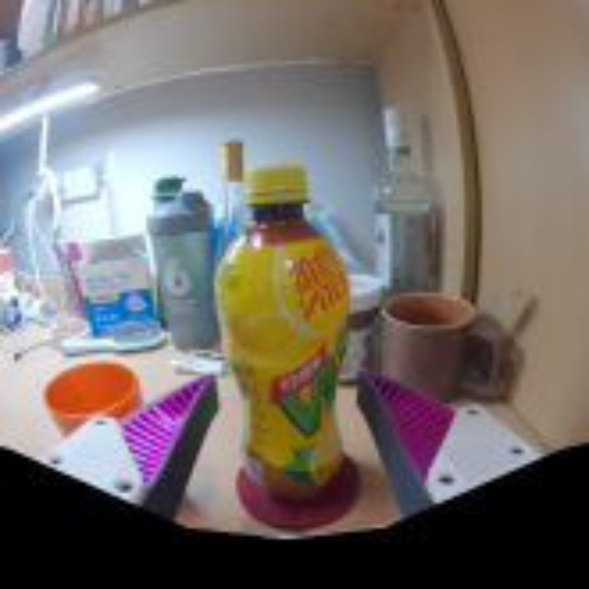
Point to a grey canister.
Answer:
(183, 262)

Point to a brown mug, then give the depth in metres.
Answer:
(430,337), 0.255 metres

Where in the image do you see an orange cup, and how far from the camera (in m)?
[94, 394], 0.204 m

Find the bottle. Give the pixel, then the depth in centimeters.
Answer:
(283, 340), 13.8 centimeters

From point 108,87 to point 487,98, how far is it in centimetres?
61.7

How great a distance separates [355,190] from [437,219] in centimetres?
32.8

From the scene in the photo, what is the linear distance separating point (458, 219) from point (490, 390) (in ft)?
0.613

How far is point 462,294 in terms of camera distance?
1.015ft

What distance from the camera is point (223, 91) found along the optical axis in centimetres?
56.6

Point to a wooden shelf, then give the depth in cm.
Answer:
[208, 26], 28.5 cm

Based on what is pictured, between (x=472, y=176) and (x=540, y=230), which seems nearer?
(x=540, y=230)

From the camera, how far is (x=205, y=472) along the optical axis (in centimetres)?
21.8

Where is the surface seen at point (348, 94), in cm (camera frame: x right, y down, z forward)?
(12.1, -43.0, 57.2)

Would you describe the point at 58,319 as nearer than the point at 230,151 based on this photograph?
No

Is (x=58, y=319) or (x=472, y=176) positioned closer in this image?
(x=472, y=176)

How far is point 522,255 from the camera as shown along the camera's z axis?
22.7cm

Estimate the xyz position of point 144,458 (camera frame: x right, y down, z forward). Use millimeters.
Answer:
(-46, 53, 80)

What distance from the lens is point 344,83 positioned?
0.563 meters

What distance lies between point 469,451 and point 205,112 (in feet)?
2.362

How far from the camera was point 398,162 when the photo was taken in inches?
13.82

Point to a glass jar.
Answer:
(408, 226)

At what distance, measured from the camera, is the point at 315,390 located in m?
0.153

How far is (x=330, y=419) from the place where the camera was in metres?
0.170
